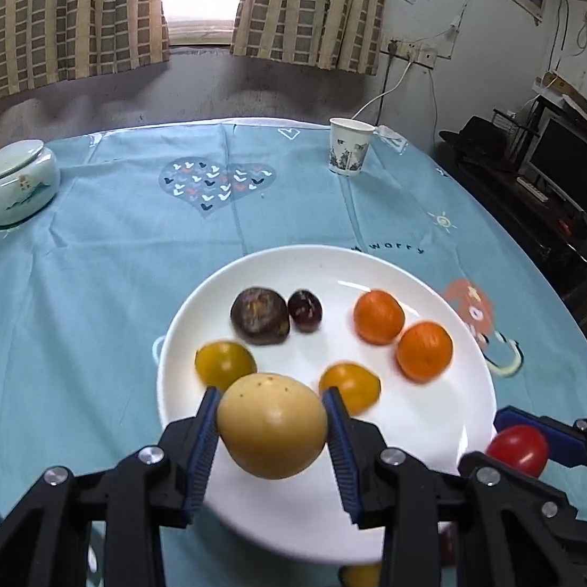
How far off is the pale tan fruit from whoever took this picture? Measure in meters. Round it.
0.09 m

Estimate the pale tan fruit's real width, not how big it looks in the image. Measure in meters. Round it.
0.04 m

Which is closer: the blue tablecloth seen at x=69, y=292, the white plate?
the white plate

